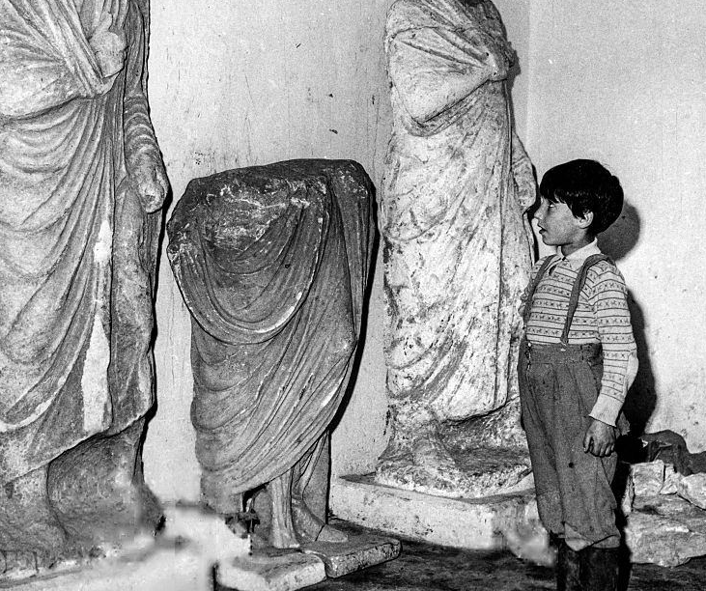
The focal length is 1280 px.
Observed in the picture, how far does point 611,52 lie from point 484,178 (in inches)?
61.2

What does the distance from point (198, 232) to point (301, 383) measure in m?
0.65

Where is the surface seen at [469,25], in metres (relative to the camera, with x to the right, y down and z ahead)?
(0.48, -1.11, 5.25)

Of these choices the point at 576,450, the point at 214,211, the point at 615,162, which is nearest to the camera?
the point at 576,450

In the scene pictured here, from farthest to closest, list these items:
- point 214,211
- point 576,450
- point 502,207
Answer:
point 502,207, point 214,211, point 576,450

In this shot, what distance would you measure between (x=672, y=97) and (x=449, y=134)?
1548 mm

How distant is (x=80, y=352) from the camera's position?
4.01 metres

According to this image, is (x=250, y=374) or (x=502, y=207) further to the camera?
(x=502, y=207)

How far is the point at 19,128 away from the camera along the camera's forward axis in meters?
3.85

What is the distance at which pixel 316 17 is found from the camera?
5.46 metres

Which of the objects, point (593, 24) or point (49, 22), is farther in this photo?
point (593, 24)

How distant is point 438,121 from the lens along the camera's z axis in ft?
17.0

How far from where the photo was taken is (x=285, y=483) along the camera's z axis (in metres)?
4.60

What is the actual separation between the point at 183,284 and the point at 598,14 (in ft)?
9.88

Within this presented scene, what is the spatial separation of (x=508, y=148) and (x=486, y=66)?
380 mm

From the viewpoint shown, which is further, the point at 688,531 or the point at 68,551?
the point at 688,531

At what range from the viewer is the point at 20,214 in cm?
384

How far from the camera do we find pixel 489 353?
5288 mm

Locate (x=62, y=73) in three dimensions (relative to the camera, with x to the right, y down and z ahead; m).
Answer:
(-0.90, -0.69, 3.90)

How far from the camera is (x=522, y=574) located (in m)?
4.71

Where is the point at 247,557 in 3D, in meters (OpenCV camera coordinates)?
(-0.37, 0.92, 4.49)

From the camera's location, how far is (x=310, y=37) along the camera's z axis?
5442mm

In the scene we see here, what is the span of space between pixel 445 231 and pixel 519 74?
1706 millimetres
